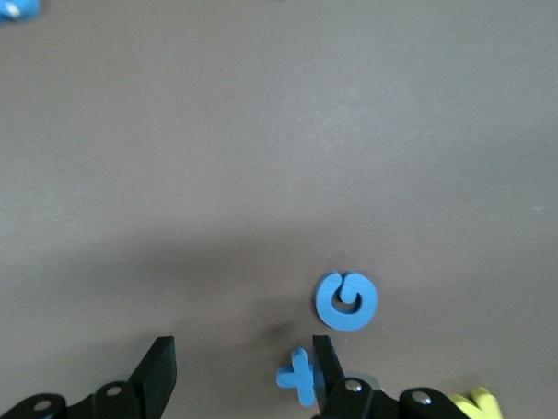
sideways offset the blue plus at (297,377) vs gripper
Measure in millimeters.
28 right

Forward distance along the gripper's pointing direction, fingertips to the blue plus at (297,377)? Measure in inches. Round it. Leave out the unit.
1

